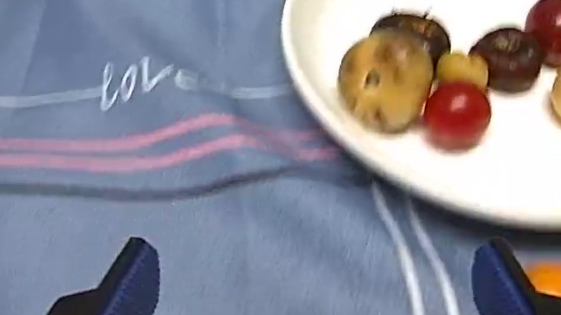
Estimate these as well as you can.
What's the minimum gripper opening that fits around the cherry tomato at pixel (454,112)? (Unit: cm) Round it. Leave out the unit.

3

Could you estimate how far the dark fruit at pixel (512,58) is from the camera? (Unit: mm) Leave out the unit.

267

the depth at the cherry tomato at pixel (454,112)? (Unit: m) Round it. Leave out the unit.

0.23

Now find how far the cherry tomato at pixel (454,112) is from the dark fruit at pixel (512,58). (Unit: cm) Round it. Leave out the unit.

6

